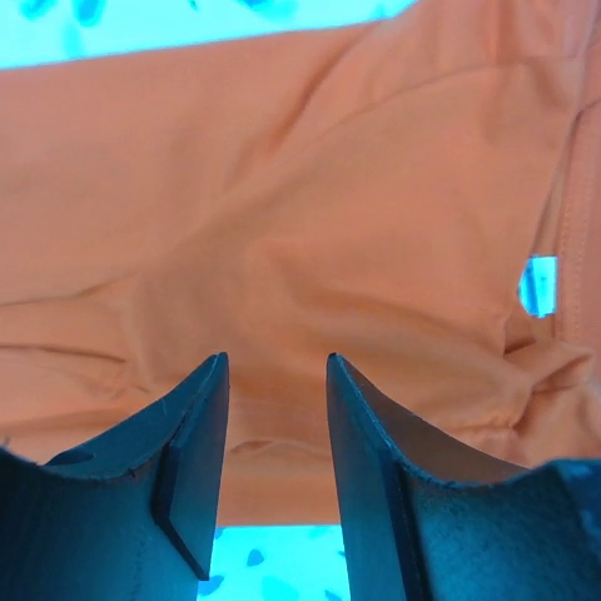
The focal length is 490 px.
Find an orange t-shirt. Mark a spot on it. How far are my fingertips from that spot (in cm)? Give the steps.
Where the fingertips would meet: at (275, 367), depth ≈ 14.9 cm
Orange t-shirt: at (277, 200), depth ≈ 22.0 cm
Ahead = object depth − fingertip depth = 22.0 − 14.9 = 7.1 cm
Right of the fingertips ≈ 0.0 cm
Down from the fingertips ≈ -6.6 cm
Total distance = √(ahead² + right² + down²) = √(7.1² + 0.0² + (-6.6)²) = 9.7 cm
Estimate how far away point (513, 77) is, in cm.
20.6
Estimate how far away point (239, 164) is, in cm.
21.9
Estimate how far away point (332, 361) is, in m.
0.136
